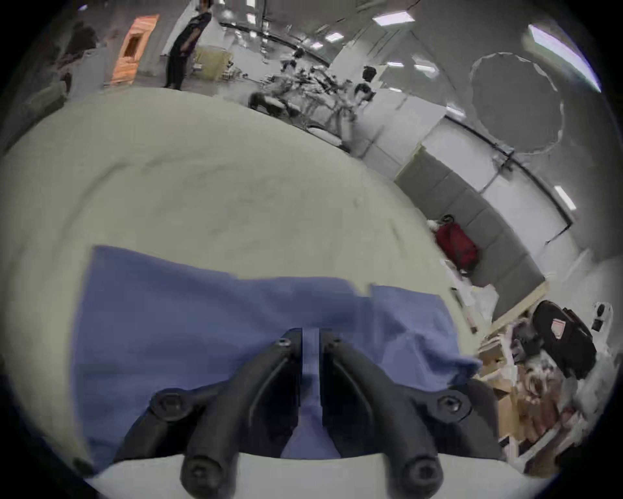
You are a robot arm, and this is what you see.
Question: distance from camera to point column 237, row 228? I need it in m. Reply in plain English.
Answer: The camera sees point column 237, row 228 at a depth of 0.201 m.

Question: Point column 461, row 226 or point column 418, row 189: which one is nearer the camera? Reply in plain English.
Answer: Between point column 418, row 189 and point column 461, row 226, the nearer to the camera turns out to be point column 461, row 226.

Question: Between point column 442, row 165 and point column 231, row 254, what's closest to the camera? Reply in plain English.
Answer: Depth-wise, of point column 442, row 165 and point column 231, row 254, the nearer is point column 231, row 254.

Question: what depth is point column 297, row 90 at
I need it in m. Reply in plain English.
Answer: The z-distance from the camera to point column 297, row 90 is 3.498 m.

